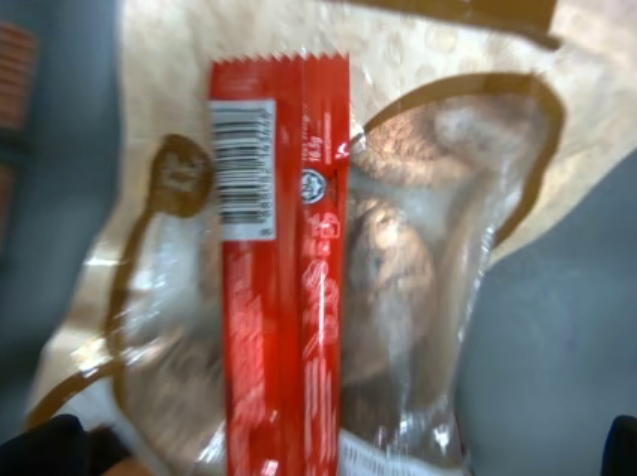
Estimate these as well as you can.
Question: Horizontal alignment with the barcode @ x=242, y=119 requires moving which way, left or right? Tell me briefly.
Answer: Should be left.

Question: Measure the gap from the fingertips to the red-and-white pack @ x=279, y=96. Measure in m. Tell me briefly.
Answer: Distance is 0.076 metres.

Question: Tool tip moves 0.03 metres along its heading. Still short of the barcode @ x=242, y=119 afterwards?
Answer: yep

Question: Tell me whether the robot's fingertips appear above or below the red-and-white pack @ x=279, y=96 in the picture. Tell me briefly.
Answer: In the picture, the robot's fingertips are below the red-and-white pack @ x=279, y=96.

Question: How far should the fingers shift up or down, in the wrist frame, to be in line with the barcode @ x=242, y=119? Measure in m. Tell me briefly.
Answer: Roughly 0.055 metres up.

